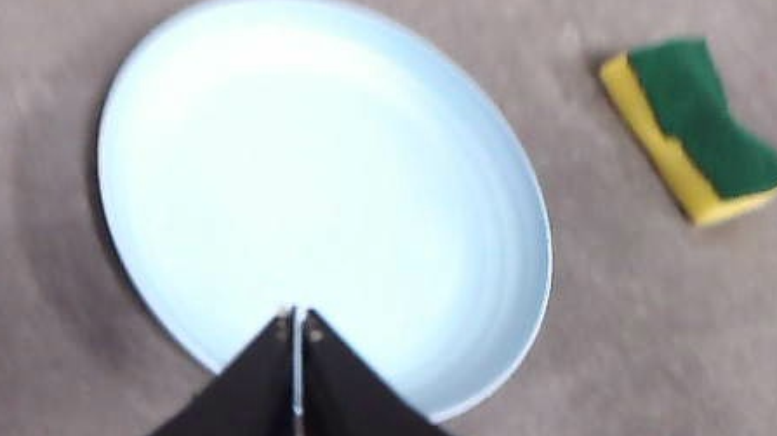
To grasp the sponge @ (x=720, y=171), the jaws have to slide right.
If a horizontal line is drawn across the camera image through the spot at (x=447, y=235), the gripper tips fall below it.
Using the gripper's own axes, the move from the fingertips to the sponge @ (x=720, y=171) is 22.0 centimetres to the right, 7.1 centimetres down and 27.5 centimetres forward.
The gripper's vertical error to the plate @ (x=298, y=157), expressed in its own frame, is 4.2 centimetres down.
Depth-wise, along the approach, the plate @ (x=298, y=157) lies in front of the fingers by 21.5 centimetres.
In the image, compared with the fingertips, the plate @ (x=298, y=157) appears higher.
